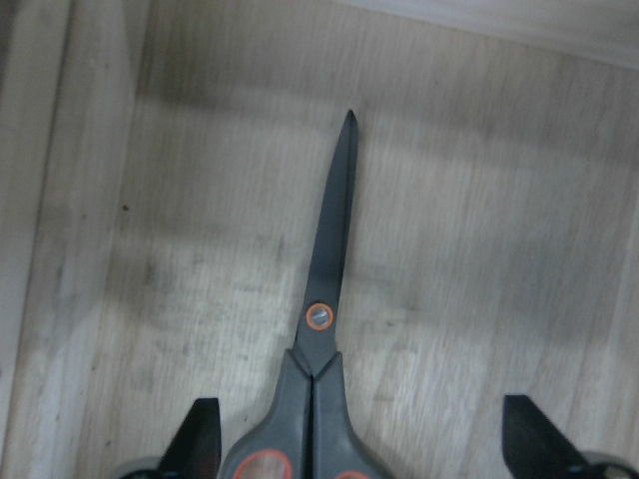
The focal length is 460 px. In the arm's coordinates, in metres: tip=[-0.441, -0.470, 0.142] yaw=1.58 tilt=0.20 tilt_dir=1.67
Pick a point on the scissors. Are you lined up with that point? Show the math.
Scissors: pixel (305, 431)
Where the gripper would land: (341, 380)
Error right in the picture ≈ -0.015 m
Error up in the picture ≈ -0.020 m
Picture right, in the arm's axes = (cos(yaw), sin(yaw)) = (cos(1.58), sin(1.58)) = (-0.009, 1.000)
Picture up, in the arm's axes = (-sin(yaw), cos(yaw)) = (-1.000, -0.009)
Move = error right × picture right + error up × picture up = -0.015 × (-0.009, 1.000) + (-0.020) × (-1.000, -0.009) = (0.020, -0.015) m
Target = tip + move = (-0.441, -0.470) + (0.020, -0.015) = (-0.421, -0.485) m
Distance to move = √(0.020² + (-0.015)²) = 0.025 m
Lined up (within 0.02 m)? 0.025 ≥ 0.02, so no
